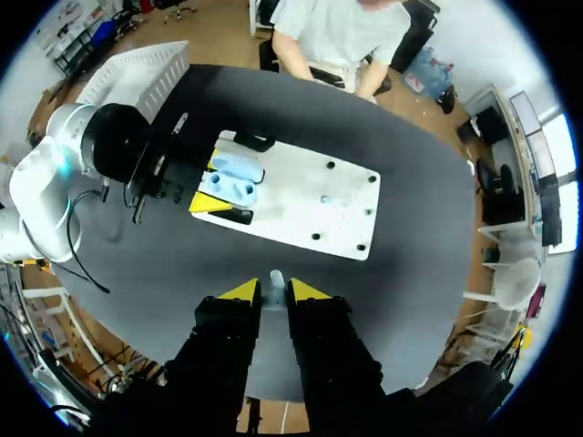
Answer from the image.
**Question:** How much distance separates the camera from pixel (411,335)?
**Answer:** 284 mm

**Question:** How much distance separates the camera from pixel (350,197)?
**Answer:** 306 mm

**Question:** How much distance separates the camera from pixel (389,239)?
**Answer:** 308 mm

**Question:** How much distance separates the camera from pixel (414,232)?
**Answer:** 314 mm

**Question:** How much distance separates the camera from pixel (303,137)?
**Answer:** 324 mm

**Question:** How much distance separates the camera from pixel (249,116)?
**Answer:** 323 mm

